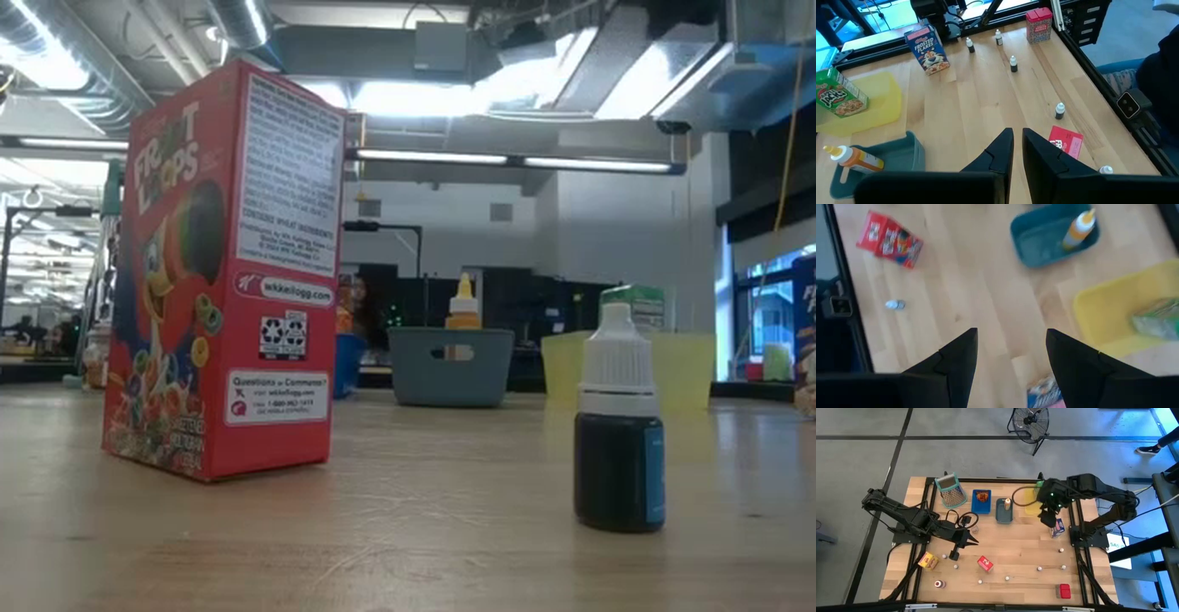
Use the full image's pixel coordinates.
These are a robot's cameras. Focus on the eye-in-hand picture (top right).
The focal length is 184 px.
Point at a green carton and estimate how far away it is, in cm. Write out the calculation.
Position in the image: (836, 97)
Opposite edges: (826, 108), (849, 81)
Apparent size = sqrt((849 - 826)**2 + (108 - 81)**2) = 35 px
Real size ~ 8.7 cm
Depth = focal length * real size / apparent size = 184 * 8.7 / 35 = 45.7 cm
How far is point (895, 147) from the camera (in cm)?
39.9
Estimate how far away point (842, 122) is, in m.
0.415
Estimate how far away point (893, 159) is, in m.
0.401
